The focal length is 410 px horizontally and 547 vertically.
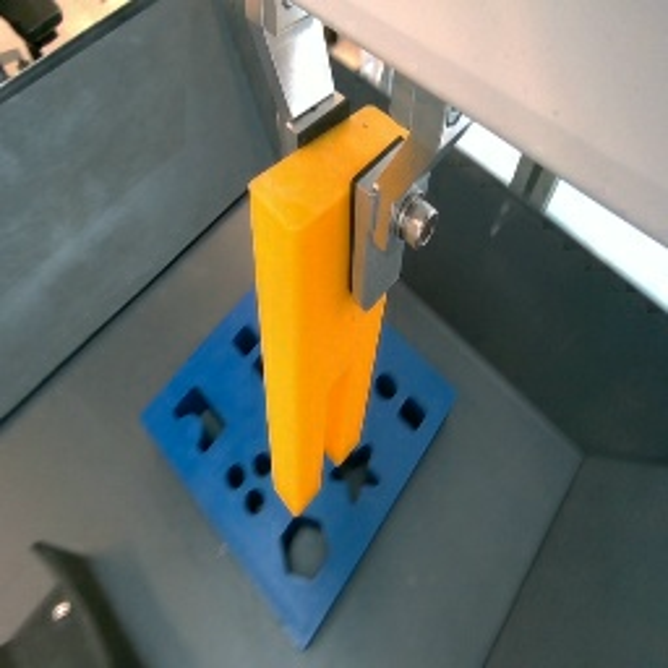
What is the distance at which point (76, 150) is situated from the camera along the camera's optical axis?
0.475 metres

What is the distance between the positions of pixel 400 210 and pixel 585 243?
32.2 centimetres

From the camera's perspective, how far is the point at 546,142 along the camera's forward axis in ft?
0.218

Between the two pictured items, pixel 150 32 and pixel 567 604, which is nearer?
pixel 567 604

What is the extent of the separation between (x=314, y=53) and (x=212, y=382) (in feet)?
1.095

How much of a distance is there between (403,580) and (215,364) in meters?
0.249

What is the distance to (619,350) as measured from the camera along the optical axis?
14.43 inches

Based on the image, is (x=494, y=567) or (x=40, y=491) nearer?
(x=494, y=567)

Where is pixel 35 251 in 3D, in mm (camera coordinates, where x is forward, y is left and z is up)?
(460, 332, 70)

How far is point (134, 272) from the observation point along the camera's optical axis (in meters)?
0.510

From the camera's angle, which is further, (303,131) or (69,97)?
(69,97)

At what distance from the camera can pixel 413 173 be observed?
10.8cm

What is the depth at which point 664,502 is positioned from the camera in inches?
14.07

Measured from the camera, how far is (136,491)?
16.87 inches

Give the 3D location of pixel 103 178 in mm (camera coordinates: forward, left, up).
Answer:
(489, 270, 141)

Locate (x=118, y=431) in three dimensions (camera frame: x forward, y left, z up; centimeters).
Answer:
(45.3, 23.3, -8.2)

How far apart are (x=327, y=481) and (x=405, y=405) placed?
0.330 feet

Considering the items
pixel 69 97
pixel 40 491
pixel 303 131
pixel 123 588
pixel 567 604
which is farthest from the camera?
pixel 69 97

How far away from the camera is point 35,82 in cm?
45.4

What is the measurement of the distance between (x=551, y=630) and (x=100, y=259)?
554 millimetres

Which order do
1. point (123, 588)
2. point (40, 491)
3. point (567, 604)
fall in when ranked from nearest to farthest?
point (567, 604)
point (123, 588)
point (40, 491)

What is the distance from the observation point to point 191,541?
16.14 inches

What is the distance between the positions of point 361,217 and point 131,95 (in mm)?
495
